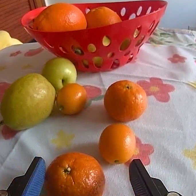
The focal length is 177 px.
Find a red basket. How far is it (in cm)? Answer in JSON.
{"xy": [92, 39], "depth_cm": 19.7}
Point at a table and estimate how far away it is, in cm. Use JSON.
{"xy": [192, 108], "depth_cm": 19.2}
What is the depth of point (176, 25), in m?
1.661
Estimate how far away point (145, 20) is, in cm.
18.4
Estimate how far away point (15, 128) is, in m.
0.186
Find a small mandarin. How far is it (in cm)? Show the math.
Position in the image: (71, 98)
Edge pixels: (57, 106), (86, 91)
Apparent size = sqrt((86 - 57)^2 + (106 - 91)^2) = 33 px
True size ≈ 3.7 cm
Distance = focal length * true size / apparent size = 177 * 3.7 / 33 = 19.8 cm
